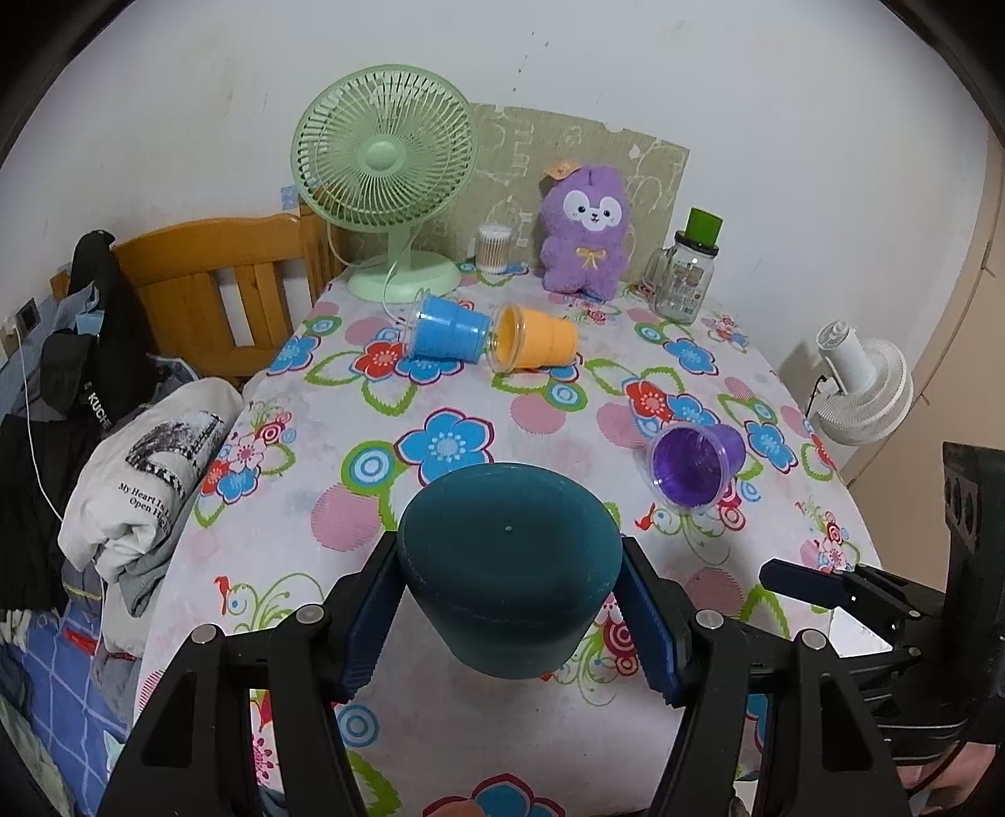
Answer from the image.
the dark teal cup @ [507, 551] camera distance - 3.7in
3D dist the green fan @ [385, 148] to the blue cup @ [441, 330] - 8.5in
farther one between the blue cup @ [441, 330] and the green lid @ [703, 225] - the green lid
